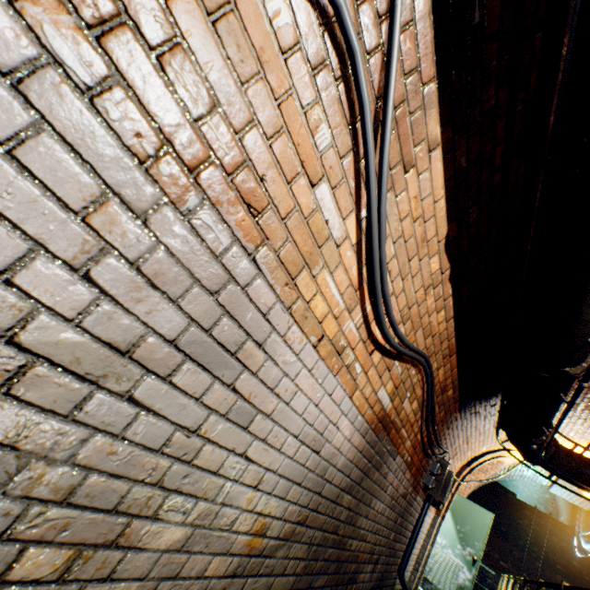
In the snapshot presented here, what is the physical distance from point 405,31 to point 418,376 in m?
2.41

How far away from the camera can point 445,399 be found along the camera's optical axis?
353cm

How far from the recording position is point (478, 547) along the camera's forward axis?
6.39 m

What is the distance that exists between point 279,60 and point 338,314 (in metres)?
1.04

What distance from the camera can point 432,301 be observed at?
7.41 feet

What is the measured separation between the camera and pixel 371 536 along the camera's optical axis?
9.74ft

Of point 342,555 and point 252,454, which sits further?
point 342,555

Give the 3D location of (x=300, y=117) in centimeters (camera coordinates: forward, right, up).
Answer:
(99, 2, 60)

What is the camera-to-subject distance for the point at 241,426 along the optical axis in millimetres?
1177

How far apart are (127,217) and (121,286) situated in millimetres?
170

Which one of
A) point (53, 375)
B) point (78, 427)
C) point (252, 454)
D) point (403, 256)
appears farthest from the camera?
point (403, 256)

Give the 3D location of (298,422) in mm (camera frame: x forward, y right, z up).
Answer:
(1473, 16, -637)

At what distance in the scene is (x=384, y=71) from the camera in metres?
1.17

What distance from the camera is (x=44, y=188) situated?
0.59 metres

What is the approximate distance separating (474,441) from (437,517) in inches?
68.1

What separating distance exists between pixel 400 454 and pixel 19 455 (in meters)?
3.12

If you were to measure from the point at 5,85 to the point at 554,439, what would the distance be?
6.12m

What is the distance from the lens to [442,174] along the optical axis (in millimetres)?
1648

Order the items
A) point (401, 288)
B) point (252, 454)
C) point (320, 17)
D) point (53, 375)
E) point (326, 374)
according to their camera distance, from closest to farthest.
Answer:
point (53, 375) < point (320, 17) < point (252, 454) < point (326, 374) < point (401, 288)

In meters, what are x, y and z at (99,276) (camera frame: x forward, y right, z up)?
(0.70, -0.46, 0.04)

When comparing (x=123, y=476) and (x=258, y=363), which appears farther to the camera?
(x=258, y=363)

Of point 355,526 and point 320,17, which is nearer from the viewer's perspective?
point 320,17

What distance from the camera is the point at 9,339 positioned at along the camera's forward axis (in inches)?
23.9
